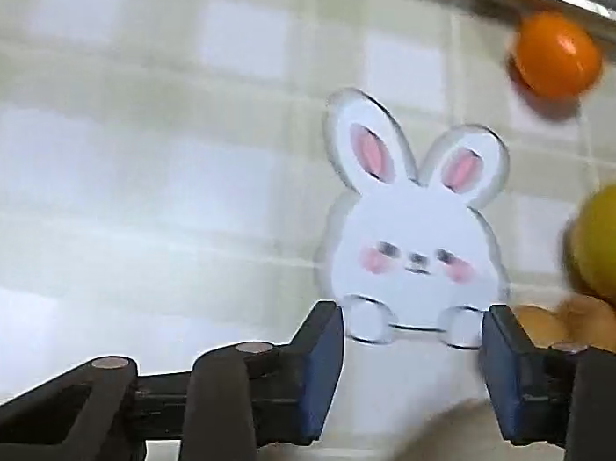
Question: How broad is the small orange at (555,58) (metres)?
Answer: Roughly 0.040m.

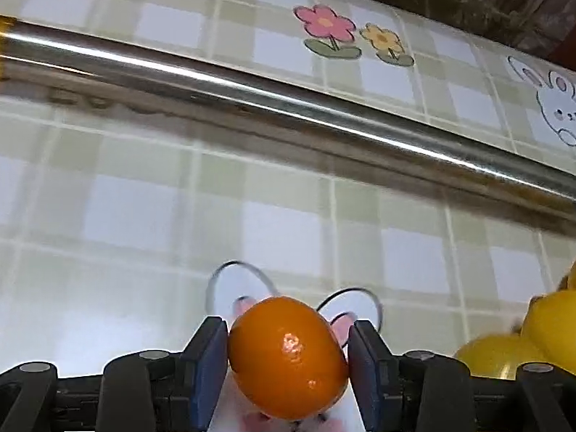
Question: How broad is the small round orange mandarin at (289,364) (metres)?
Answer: Roughly 0.031m.

